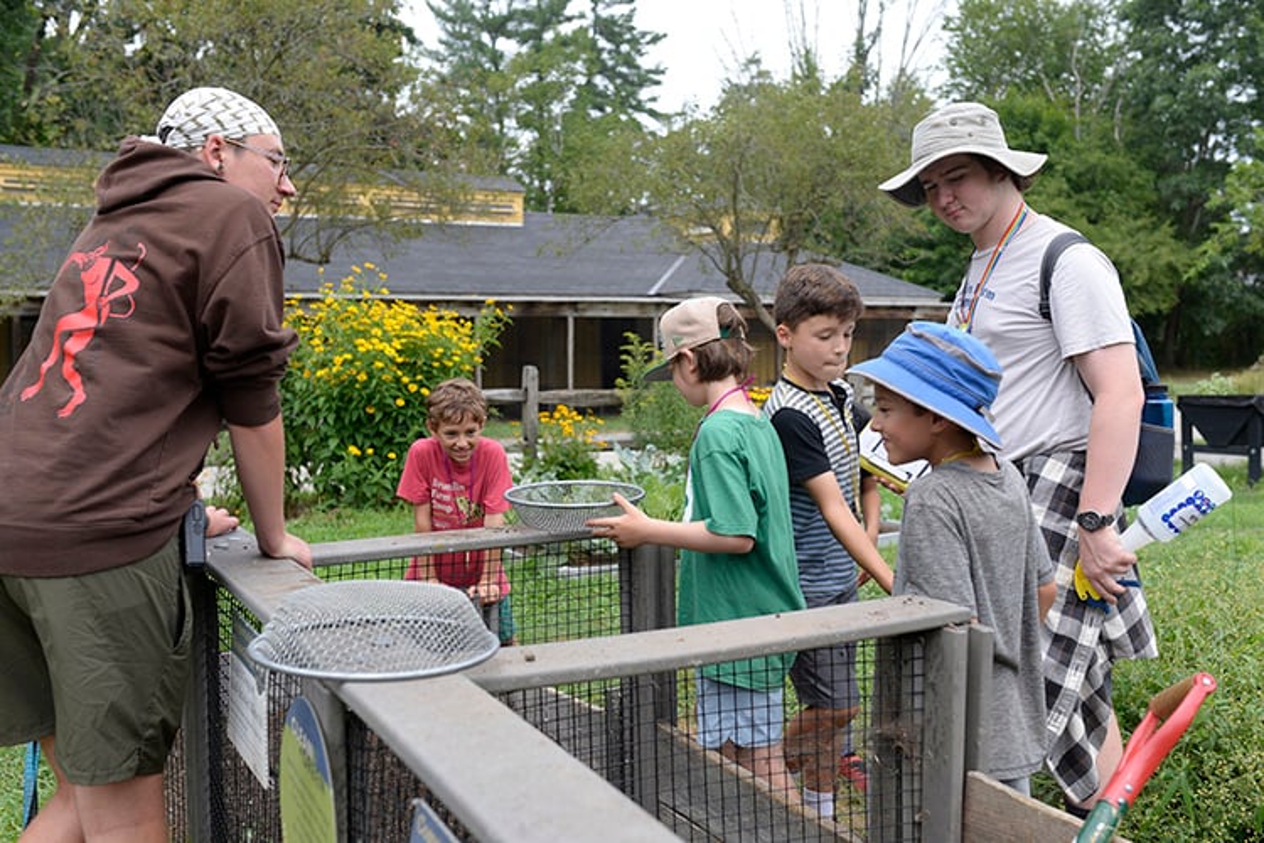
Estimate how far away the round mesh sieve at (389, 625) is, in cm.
154.4
